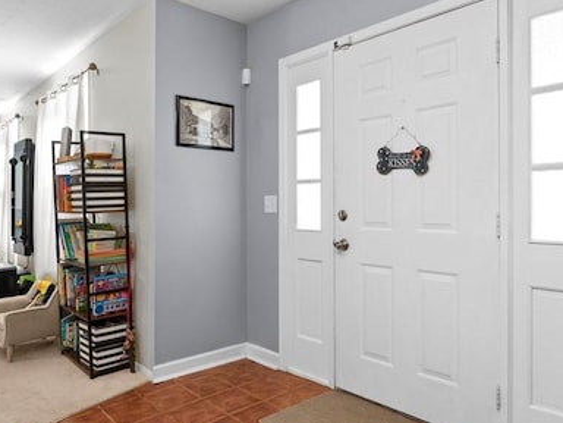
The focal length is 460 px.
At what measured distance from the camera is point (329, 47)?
3.02 metres

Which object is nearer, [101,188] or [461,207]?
[461,207]

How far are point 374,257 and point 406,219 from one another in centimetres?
31

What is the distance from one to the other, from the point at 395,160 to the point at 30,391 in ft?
8.85

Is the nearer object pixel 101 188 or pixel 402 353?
pixel 402 353

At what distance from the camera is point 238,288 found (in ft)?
11.7

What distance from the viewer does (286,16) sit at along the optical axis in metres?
3.35

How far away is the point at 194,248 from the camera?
3317 millimetres

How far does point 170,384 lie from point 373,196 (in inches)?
71.6

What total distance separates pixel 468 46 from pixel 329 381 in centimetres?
212

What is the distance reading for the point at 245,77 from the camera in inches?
141

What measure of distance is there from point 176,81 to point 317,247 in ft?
5.01

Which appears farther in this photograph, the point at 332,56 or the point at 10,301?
the point at 10,301

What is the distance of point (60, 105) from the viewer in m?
4.62

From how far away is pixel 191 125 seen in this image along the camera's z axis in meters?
3.29

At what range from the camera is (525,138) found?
2.20m

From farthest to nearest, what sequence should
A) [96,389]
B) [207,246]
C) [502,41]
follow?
[207,246]
[96,389]
[502,41]

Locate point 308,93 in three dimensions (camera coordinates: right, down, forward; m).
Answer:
(0.17, -0.80, 3.18)

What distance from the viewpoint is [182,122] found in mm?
3245

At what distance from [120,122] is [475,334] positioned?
9.31ft

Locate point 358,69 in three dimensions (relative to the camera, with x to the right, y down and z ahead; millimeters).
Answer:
(455, -856, 2852)

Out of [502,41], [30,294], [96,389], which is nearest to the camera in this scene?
[502,41]

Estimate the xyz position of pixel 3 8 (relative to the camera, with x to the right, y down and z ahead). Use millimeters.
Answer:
(-2087, -1524, 3286)
